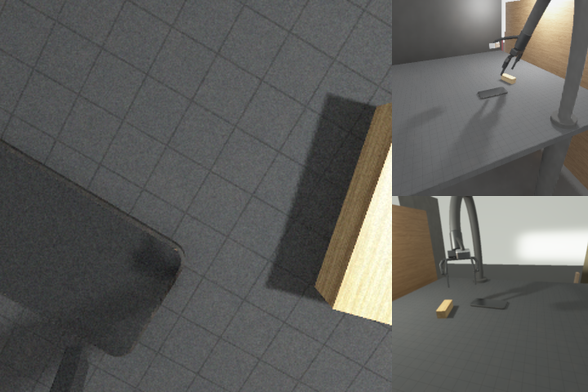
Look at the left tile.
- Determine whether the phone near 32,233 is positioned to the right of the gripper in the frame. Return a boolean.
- False
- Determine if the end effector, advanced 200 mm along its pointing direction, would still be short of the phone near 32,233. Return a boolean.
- False
